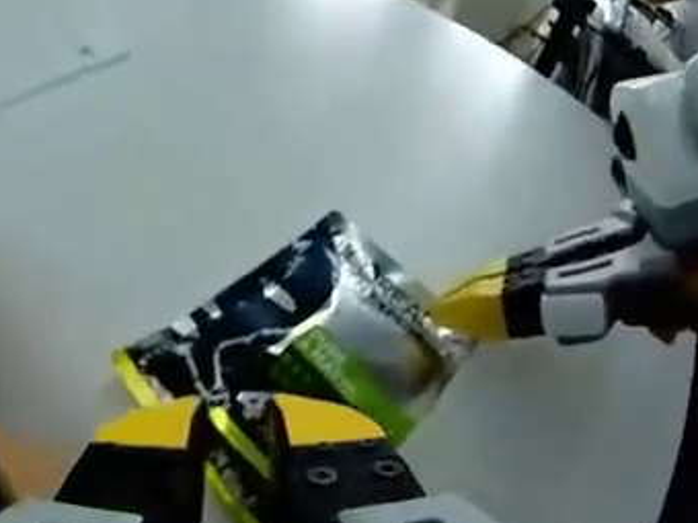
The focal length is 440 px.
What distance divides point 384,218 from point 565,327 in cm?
14.1

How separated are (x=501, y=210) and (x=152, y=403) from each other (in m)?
0.272

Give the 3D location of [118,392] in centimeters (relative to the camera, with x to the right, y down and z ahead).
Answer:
(-10.1, 6.3, 17.2)

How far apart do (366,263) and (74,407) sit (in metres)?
0.168

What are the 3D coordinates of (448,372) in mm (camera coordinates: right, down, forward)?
(55, 59, 223)

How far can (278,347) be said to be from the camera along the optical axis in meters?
0.202

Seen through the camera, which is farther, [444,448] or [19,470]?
[444,448]

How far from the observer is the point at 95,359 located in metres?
0.176

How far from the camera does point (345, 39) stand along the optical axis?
0.425m

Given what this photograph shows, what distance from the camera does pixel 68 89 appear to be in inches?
10.75

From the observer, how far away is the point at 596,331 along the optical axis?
170 mm

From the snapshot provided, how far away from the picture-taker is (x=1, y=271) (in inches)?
7.06

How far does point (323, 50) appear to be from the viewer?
0.398m

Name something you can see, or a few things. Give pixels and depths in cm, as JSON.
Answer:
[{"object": "large white round-edged desk", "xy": [185, 66], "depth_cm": 32.6}]

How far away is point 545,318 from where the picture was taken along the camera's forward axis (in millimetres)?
184

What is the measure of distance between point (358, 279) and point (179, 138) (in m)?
0.157

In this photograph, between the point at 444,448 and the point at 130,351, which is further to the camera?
the point at 444,448

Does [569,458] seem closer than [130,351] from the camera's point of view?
No
